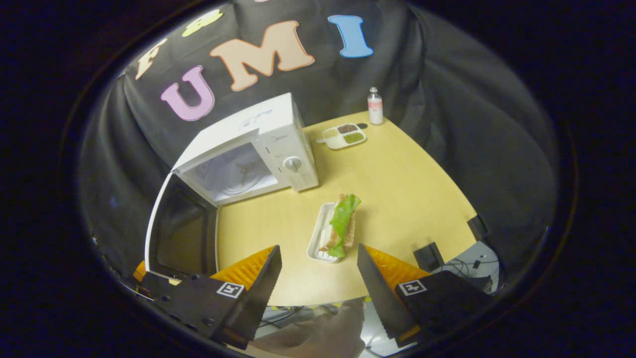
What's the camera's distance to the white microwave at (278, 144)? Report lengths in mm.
332
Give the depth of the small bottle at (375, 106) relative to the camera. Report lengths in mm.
531
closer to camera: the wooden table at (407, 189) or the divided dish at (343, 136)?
wooden table
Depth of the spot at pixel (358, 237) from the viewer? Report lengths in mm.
347
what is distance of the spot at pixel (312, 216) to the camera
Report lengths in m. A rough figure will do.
0.42
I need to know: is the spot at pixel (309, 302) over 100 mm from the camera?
Yes
